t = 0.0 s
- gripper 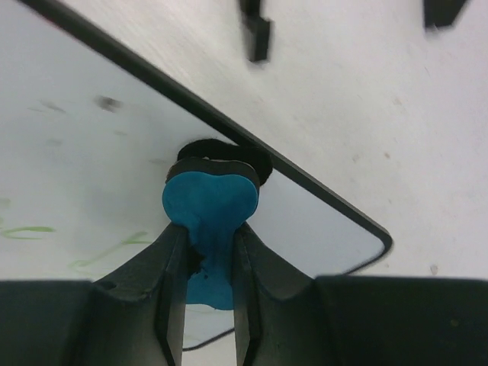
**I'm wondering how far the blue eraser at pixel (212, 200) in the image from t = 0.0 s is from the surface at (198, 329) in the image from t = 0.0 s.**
~8.3 inches

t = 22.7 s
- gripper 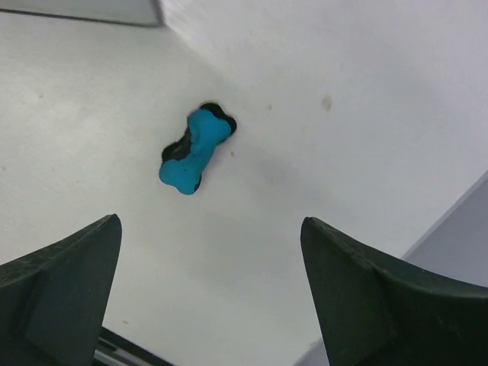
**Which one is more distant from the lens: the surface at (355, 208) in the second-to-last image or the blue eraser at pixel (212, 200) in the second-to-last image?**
the surface at (355, 208) in the second-to-last image

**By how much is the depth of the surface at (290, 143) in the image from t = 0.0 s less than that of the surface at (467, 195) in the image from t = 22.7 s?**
3.6 inches

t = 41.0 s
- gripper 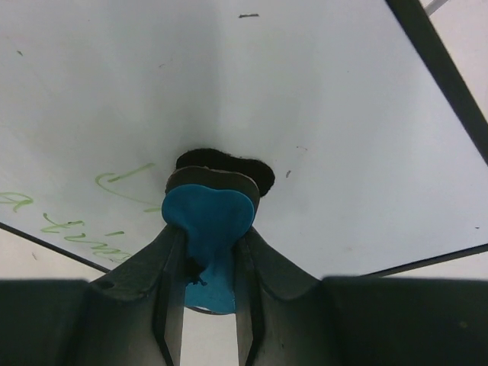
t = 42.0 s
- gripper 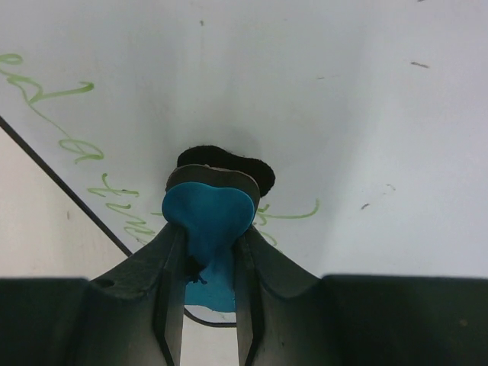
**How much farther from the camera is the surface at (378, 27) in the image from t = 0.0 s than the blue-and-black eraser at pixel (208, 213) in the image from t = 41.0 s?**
6.3 inches

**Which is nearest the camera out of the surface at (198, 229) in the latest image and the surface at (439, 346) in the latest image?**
the surface at (439, 346) in the latest image

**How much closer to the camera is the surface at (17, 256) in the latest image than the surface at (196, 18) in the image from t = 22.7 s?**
2.2 inches

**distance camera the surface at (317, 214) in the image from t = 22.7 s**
~13.4 inches

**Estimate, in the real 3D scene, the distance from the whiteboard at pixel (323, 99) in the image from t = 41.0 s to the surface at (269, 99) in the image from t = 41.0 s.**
~0.7 inches

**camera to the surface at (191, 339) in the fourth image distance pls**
~10.4 inches

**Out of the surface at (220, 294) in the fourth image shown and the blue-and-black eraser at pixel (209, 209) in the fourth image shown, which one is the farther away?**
the surface at (220, 294) in the fourth image shown

